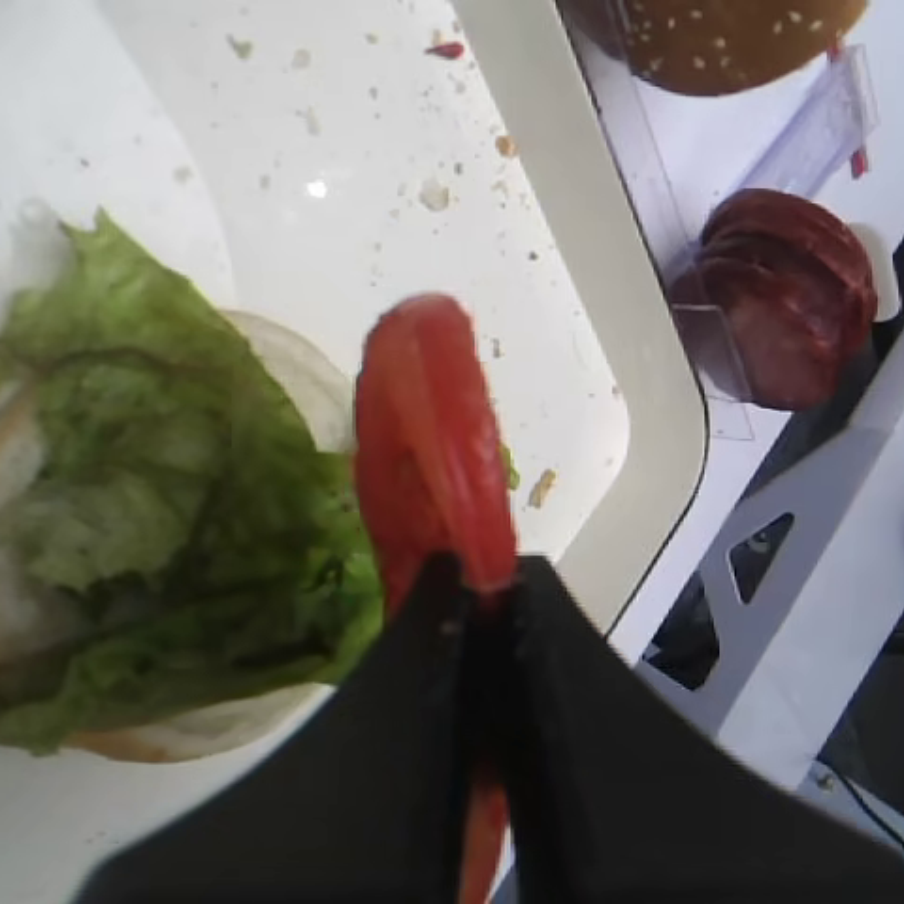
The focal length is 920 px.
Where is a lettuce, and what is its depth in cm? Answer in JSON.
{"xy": [144, 511], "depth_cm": 15.5}
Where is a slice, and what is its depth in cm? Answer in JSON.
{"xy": [428, 454], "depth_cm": 11.2}
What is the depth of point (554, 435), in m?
0.280
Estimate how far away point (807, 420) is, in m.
0.452
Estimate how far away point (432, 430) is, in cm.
11.2
